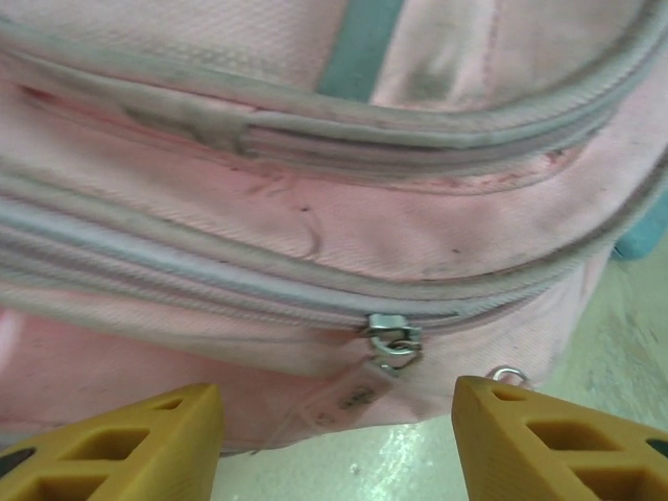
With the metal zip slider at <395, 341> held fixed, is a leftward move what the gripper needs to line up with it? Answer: Nope.
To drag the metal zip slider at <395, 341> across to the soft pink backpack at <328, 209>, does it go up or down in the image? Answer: up
